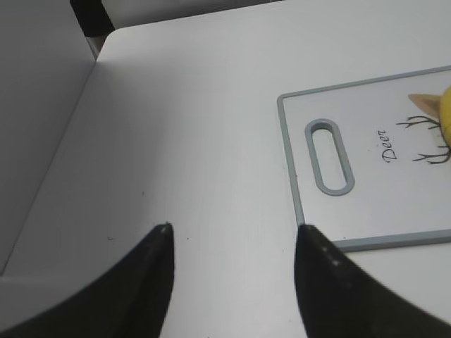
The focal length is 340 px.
Q: Left or right: which way must the jaws travel to line up with the board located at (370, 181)?
A: right
Q: How far forward must the end effector still travel before its fingertips come level with the board? (in m) Digits only.
A: 0.231
